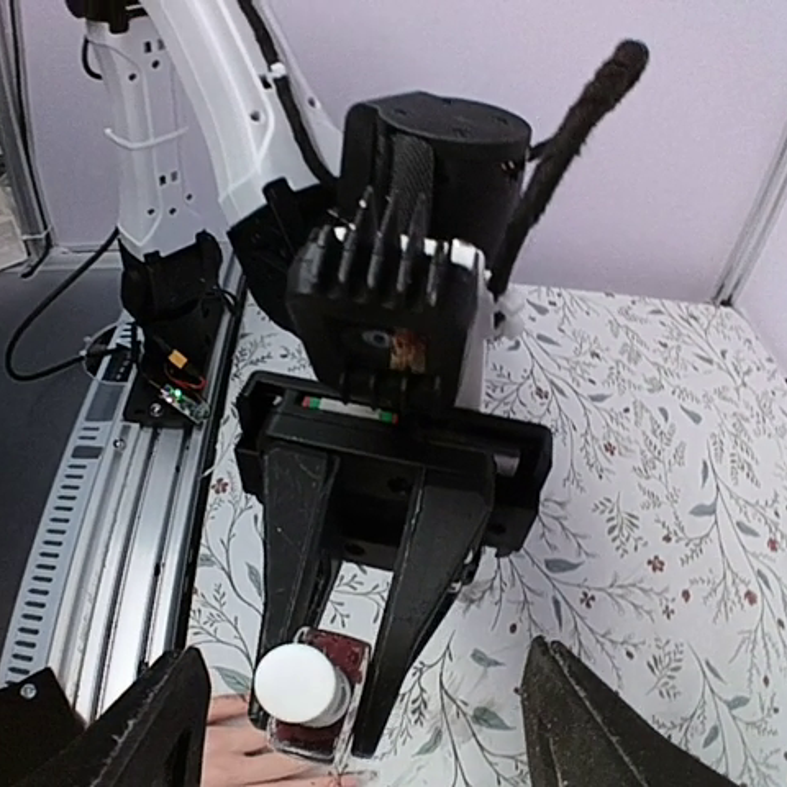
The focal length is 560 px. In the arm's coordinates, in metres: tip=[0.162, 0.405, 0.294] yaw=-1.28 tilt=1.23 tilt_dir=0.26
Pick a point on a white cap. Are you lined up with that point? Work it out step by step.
White cap: at (299, 687)
Going straight down, the gripper lands at: (354, 701)
Offset right in the image ≈ -0.011 m
Offset up in the image ≈ -0.003 m
Image right, in the arm's axes = (cos(yaw), sin(yaw)) = (cos(-1.28), sin(-1.28)) = (0.287, -0.958)
Image up, in the arm's axes = (-sin(yaw), cos(yaw)) = (0.958, 0.287)
Move = offset right × image right + offset up × image up = -0.011 × (0.287, -0.958) + (-0.003) × (0.958, 0.287) = (-0.006, 0.010) m
New position = tip + move = (0.162, 0.405) + (-0.006, 0.010) = (0.156, 0.415) m
Length of the move = √((-0.006)² + 0.010²) = 0.012 m
Lined up (within 0.02 m)? 0.012 < 0.02, so yes
